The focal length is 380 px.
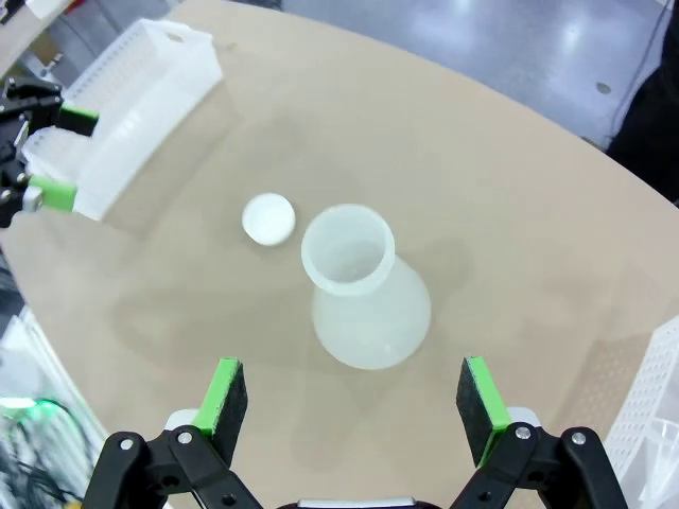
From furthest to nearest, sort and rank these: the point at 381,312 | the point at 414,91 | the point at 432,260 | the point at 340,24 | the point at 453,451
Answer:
the point at 340,24 → the point at 414,91 → the point at 432,260 → the point at 453,451 → the point at 381,312

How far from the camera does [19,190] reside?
193 mm

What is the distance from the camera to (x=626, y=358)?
0.291 m

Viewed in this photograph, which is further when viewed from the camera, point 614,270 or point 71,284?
point 71,284

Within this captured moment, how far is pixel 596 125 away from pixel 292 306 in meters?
1.607

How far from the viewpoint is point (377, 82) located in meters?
0.439

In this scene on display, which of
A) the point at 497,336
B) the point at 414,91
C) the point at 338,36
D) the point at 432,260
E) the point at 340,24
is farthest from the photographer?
the point at 340,24

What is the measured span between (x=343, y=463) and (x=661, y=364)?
300 mm

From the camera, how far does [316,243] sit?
20.0 cm

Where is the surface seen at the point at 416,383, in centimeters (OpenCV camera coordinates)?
(6.6, 10.7, 32.5)

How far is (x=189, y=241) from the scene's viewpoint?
41.2cm

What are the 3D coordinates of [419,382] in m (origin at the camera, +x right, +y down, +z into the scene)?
(0.069, 0.106, 0.325)

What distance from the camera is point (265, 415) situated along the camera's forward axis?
0.340 metres

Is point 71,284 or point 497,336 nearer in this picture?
point 497,336

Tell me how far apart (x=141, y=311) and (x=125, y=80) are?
40.8cm

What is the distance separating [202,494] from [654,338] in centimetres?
40.4

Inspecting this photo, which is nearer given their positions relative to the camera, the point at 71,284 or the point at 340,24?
the point at 71,284

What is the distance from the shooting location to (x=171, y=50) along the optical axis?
19.89 inches

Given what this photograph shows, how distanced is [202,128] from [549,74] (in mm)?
1639

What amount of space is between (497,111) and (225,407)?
0.421m

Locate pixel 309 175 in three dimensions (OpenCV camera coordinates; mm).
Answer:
(-35, -95, 410)

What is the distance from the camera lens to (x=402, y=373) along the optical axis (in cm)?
33.0

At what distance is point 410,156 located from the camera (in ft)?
1.303
